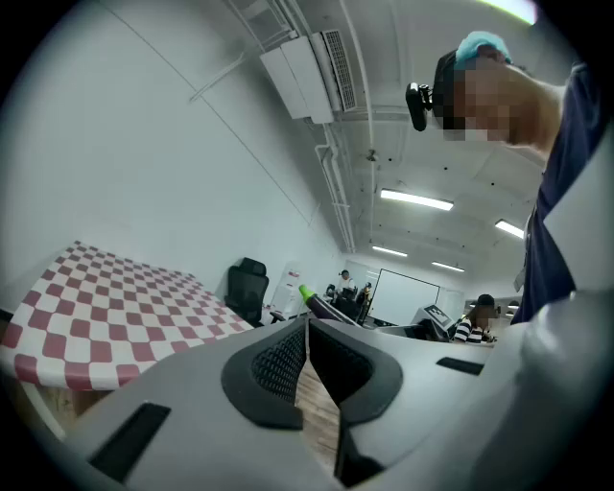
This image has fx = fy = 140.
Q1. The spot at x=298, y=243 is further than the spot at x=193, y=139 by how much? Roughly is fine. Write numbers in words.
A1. Six feet.

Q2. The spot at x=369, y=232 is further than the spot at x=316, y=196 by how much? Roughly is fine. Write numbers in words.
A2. Six feet.

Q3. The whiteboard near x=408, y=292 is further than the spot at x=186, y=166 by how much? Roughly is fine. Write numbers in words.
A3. Four feet.

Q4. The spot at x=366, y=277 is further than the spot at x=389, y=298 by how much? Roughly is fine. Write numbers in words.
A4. Seven feet.

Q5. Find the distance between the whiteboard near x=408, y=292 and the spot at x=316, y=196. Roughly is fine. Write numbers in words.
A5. Eight feet.

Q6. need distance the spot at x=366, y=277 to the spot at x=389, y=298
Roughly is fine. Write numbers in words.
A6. Seven feet.

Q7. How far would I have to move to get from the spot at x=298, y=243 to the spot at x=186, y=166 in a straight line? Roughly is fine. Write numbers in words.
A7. Six feet.

